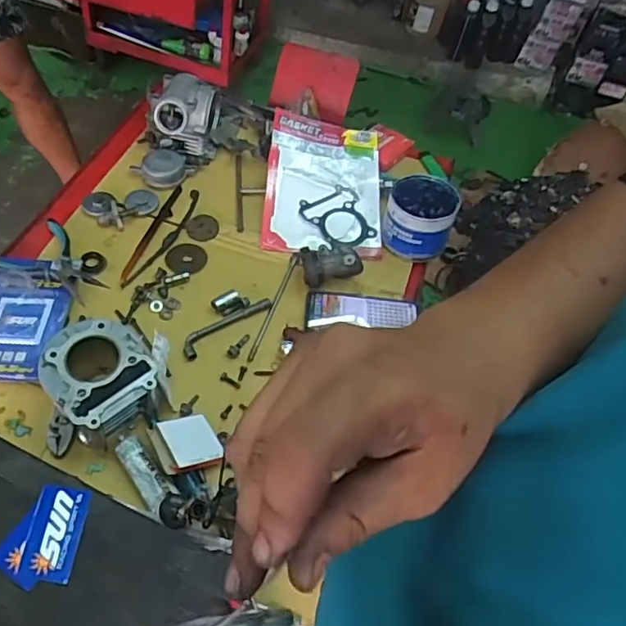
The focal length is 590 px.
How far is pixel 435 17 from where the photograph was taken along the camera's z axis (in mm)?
2555

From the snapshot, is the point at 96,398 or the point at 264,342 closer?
the point at 96,398

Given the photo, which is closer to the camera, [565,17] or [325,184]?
[325,184]

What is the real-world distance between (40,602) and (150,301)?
0.447m

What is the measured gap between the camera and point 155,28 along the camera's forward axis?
2.073 metres

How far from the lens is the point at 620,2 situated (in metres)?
2.394

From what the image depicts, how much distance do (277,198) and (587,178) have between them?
170.0cm

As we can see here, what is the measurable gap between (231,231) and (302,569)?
2.524ft

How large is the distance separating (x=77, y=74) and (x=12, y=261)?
1640 millimetres

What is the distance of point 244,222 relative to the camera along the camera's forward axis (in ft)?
3.108

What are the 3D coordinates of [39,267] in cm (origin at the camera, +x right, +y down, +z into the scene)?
(-39.3, -6.5, 80.6)

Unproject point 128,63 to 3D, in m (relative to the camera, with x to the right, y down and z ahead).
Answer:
(-0.720, -0.976, 2.197)

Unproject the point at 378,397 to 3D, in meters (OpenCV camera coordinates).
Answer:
(0.021, 0.028, 0.203)

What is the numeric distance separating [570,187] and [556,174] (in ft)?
0.250

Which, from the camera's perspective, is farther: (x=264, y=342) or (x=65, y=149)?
(x=65, y=149)

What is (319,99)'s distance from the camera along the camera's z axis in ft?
3.697

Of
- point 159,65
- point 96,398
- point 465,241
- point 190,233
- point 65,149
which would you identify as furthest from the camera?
point 159,65

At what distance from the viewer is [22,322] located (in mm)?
761

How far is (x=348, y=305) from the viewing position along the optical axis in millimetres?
873

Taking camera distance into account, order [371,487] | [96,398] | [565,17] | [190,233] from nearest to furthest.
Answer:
1. [371,487]
2. [96,398]
3. [190,233]
4. [565,17]

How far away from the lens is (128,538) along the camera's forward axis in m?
0.484

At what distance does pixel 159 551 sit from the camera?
0.483m

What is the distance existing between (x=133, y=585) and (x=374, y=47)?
7.923ft
